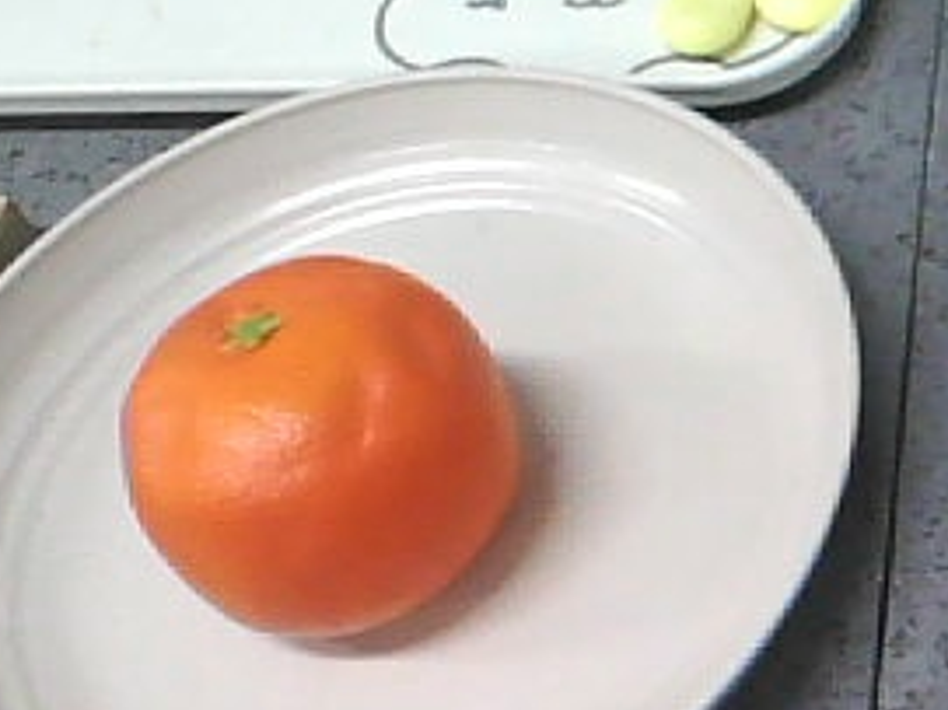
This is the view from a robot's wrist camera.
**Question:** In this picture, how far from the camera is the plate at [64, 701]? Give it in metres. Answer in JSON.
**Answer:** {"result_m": 0.33}

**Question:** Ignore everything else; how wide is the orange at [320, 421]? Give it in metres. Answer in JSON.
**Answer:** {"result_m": 0.07}

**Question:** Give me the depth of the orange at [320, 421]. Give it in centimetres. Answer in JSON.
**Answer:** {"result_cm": 30}

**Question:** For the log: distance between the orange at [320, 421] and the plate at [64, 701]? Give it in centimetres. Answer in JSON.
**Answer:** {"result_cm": 8}

